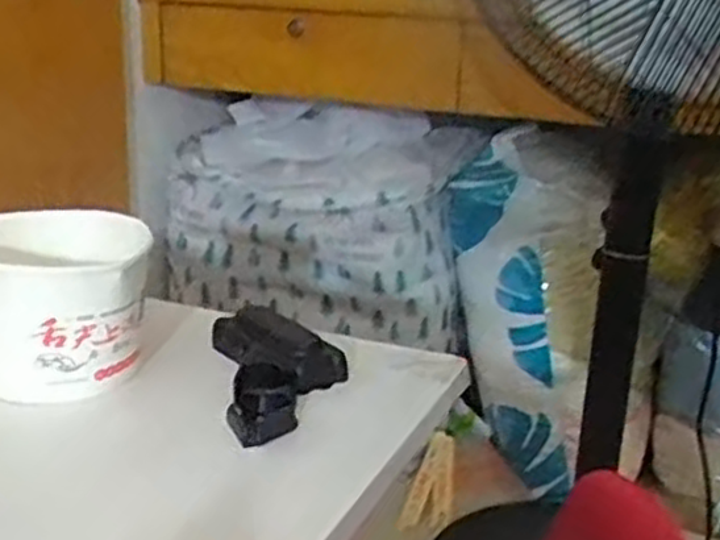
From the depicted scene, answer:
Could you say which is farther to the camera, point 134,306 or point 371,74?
point 371,74

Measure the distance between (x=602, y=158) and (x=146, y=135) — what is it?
745mm

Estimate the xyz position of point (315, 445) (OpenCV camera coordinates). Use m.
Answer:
(-0.026, 0.101, 0.511)

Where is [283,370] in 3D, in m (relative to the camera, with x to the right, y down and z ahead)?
(-0.049, 0.064, 0.566)

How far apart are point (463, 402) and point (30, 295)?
111.0 cm

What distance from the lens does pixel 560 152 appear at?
1.303 metres

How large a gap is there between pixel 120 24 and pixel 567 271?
30.78 inches

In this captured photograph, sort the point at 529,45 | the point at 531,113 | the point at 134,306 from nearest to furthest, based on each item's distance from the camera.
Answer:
the point at 134,306 → the point at 529,45 → the point at 531,113

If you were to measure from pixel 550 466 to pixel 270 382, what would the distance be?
36.58 inches

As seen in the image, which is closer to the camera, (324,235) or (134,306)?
(134,306)

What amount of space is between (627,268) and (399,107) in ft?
1.643

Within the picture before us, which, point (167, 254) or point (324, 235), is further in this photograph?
point (167, 254)

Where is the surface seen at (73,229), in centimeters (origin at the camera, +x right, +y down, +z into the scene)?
(-19.8, -2.8, 61.3)

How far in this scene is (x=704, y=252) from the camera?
132.4 cm

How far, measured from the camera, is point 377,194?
133.3cm

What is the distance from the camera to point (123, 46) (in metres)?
1.393

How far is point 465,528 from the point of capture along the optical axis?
3.871 feet

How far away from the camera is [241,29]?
1406mm

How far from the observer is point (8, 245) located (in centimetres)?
61.7

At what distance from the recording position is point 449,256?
149.0cm

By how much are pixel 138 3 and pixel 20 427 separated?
40.36 inches

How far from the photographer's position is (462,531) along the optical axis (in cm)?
118.5

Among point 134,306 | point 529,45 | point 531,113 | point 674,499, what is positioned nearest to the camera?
point 134,306
